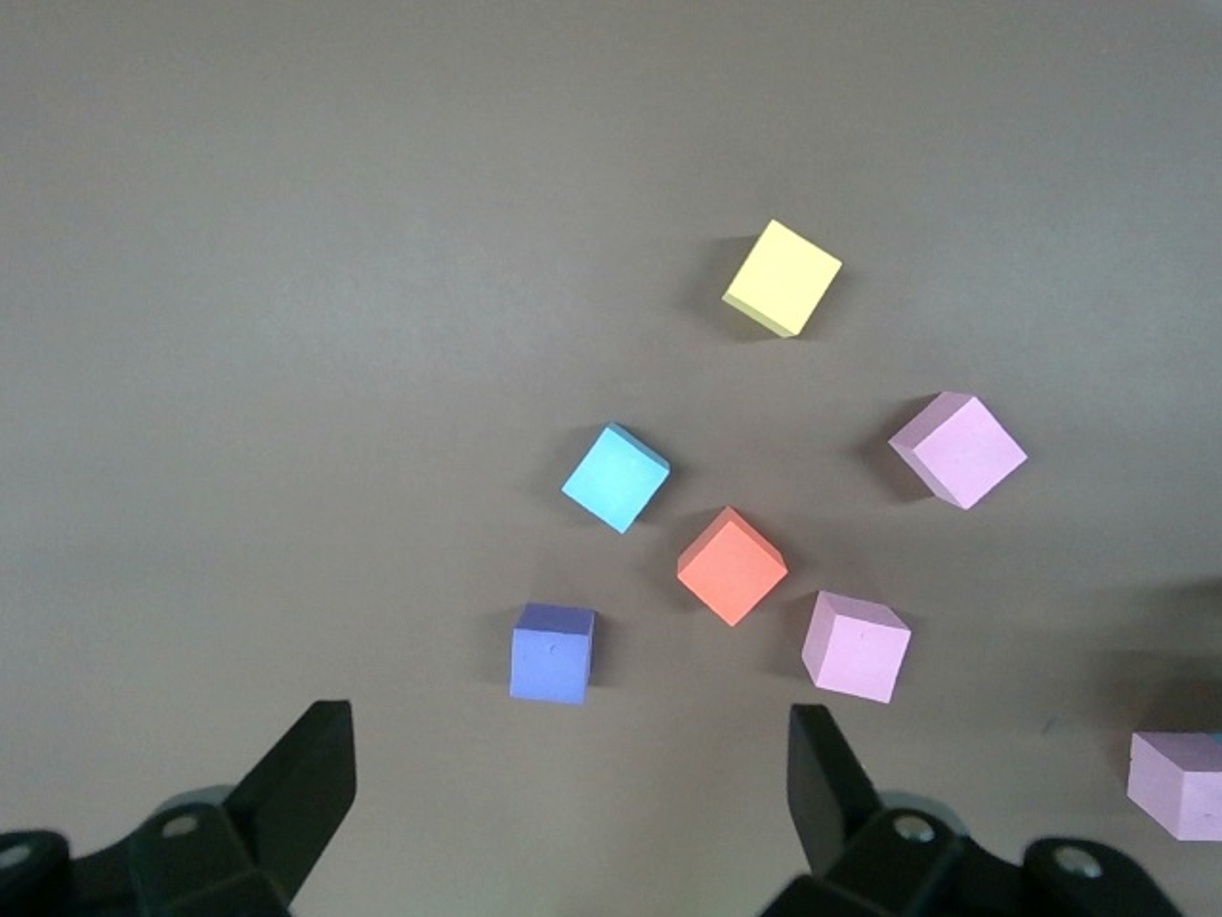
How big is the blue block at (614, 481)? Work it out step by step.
Real span ≈ 6.6 cm
Edge pixels: (591, 513), (642, 443)
Span in the image = sqrt((642 - 591)^2 + (513 - 443)^2) = 87 px
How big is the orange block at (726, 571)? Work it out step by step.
Real span ≈ 6.7 cm
Edge pixels: (701, 598), (760, 535)
Span in the image = sqrt((760 - 701)^2 + (598 - 535)^2) = 86 px
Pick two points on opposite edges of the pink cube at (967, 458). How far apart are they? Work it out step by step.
Real span ≈ 7.6 cm
Edge pixels: (924, 411), (992, 486)
Span in the image = sqrt((992 - 924)^2 + (486 - 411)^2) = 101 px
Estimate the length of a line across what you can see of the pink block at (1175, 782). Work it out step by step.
Real span ≈ 8.0 cm
Edge pixels: (1175, 734), (1175, 835)
Span in the image = 835 - 734 = 101 px
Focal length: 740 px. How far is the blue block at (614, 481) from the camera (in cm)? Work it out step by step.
Distance = focal length * real span / span in the image = 740 * 6.6 / 87 = 56.1 cm
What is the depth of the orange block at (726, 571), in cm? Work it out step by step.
Distance = focal length * real span / span in the image = 740 * 6.7 / 86 = 57.7 cm
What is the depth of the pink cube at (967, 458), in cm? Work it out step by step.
Distance = focal length * real span / span in the image = 740 * 7.6 / 101 = 55.7 cm
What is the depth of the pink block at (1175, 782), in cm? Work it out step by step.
Distance = focal length * real span / span in the image = 740 * 8.0 / 101 = 58.6 cm
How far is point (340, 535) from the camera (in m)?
0.649
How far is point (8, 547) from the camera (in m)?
0.667
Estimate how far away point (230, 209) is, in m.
0.611
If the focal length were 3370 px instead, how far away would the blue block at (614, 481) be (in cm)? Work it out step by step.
Distance = focal length * real span / span in the image = 3370 * 6.6 / 87 = 255.7 cm
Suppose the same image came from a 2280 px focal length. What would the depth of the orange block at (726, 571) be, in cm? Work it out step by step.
Distance = focal length * real span / span in the image = 2280 * 6.7 / 86 = 177.6 cm
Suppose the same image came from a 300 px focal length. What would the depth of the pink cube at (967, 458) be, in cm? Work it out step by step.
Distance = focal length * real span / span in the image = 300 * 7.6 / 101 = 22.6 cm
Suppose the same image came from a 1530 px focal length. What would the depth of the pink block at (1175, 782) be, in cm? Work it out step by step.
Distance = focal length * real span / span in the image = 1530 * 8.0 / 101 = 121.2 cm
